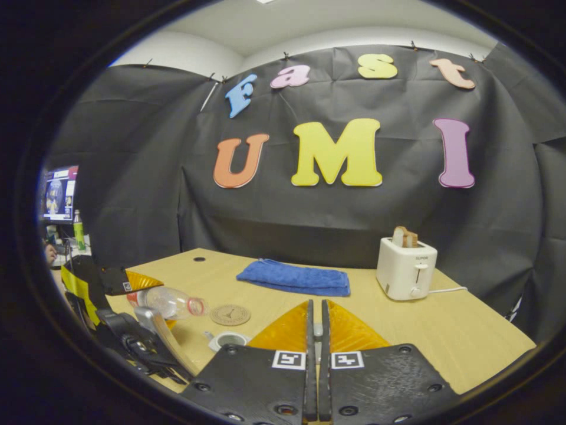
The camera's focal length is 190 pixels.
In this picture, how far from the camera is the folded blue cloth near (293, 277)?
Roughly 22.0 in

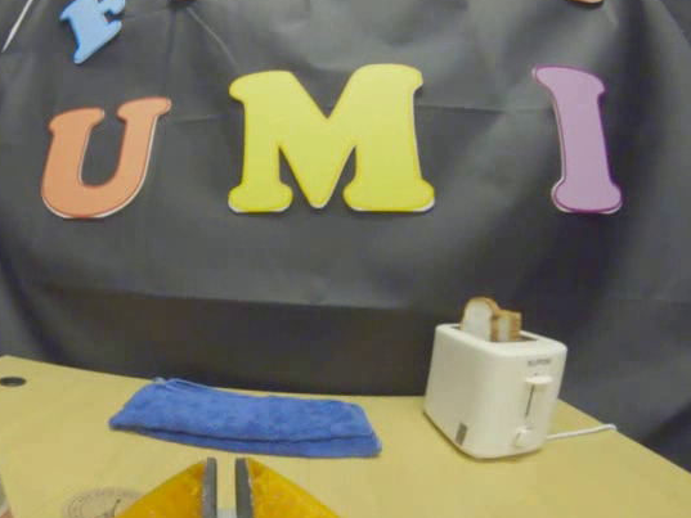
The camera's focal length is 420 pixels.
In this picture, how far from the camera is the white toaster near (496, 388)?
Roughly 17.2 in

